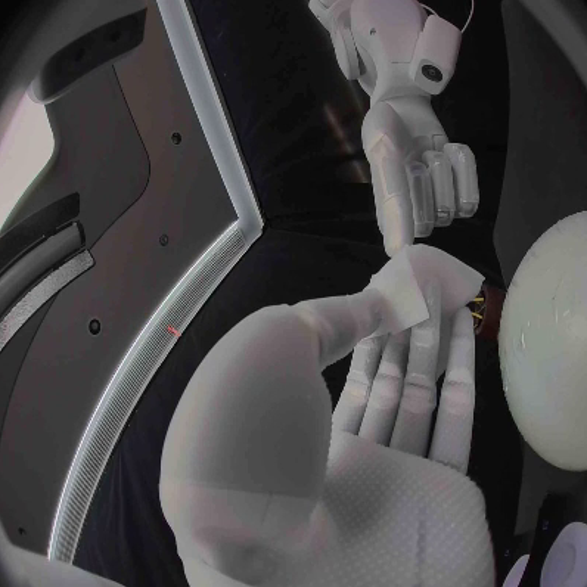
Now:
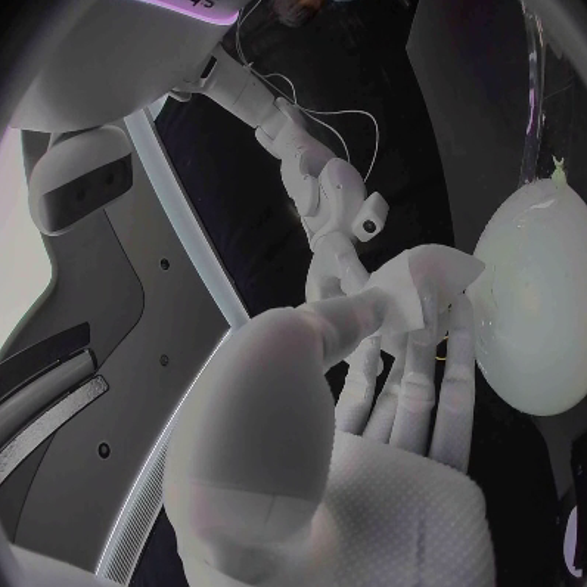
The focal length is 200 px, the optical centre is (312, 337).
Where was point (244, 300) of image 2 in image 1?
[257, 193]
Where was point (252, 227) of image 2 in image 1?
[280, 118]
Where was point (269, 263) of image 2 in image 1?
[291, 160]
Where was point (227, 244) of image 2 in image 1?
[249, 129]
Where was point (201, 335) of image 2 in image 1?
[205, 219]
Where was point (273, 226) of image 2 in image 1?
[303, 122]
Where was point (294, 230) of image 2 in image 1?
[325, 134]
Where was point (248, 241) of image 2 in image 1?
[272, 131]
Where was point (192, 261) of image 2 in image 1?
[207, 140]
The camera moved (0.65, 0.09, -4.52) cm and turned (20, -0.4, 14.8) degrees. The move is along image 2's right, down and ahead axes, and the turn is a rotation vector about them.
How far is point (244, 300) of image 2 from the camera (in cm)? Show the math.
Match in image 1: (257, 193)
Lens distortion: too large to triangulate
Depth by eye ≈ 173.5 cm
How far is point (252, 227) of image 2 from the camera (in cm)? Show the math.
Match in image 1: (280, 118)
Lens distortion: too large to triangulate
Depth by eye ≈ 130.9 cm
